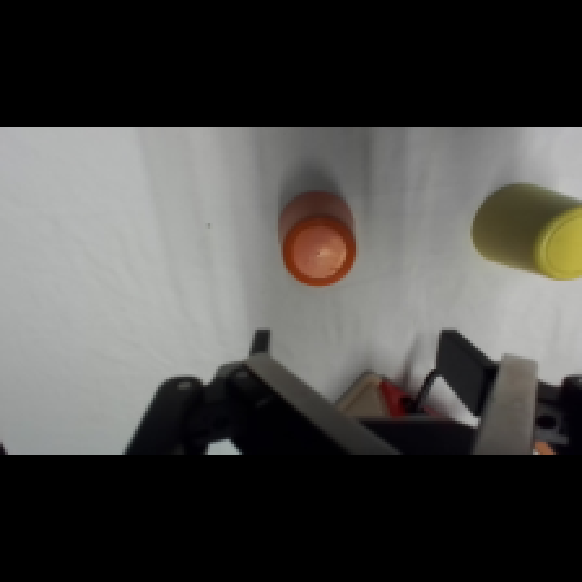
Compute the depth of the point at (x=113, y=227) in camera coordinates. A rough figure will do.
=> About 326 mm
need distance the point at (x=113, y=227) to the point at (x=370, y=188)
A rough figure will do.
=> About 264 mm
Compute the depth of the point at (x=370, y=188) in camera coordinates. A rough figure will do.
=> About 302 mm
Is the point at (x=120, y=240) out past 200 mm from the camera?
=> Yes
